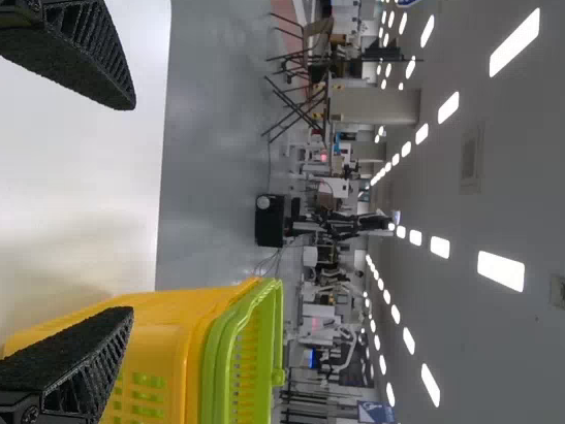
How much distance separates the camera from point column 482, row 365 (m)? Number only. 4.547
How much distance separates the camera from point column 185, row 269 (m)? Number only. 2.679
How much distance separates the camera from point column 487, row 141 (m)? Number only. 4.768
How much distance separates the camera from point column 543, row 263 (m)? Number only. 3.386
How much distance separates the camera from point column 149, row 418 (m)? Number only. 0.306
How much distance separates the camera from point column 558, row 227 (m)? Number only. 3.206
